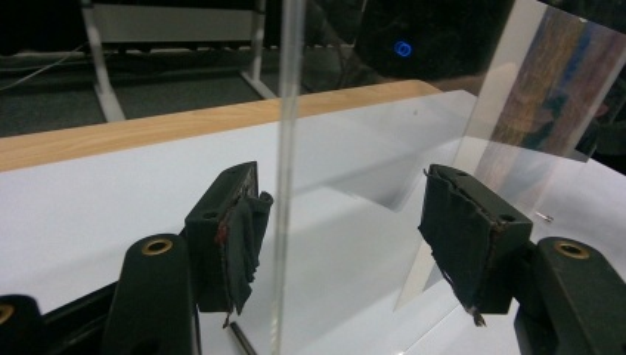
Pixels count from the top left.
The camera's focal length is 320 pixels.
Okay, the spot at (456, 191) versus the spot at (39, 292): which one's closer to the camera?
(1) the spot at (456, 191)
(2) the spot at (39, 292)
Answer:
(1) the spot at (456, 191)
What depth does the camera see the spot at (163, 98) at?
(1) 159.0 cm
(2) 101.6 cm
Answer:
(1) 159.0 cm
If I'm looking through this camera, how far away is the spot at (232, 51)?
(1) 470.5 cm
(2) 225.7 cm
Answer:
(2) 225.7 cm
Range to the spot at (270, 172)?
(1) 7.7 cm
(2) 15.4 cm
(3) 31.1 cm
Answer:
(3) 31.1 cm
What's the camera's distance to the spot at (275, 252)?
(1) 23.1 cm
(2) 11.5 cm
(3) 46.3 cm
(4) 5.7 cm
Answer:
(1) 23.1 cm
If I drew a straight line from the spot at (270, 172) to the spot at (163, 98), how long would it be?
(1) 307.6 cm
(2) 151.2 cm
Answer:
(2) 151.2 cm
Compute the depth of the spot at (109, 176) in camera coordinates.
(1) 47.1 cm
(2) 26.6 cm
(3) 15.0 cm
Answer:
(2) 26.6 cm
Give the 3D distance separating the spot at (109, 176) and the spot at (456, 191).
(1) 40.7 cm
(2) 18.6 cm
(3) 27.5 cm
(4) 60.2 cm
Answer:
(3) 27.5 cm
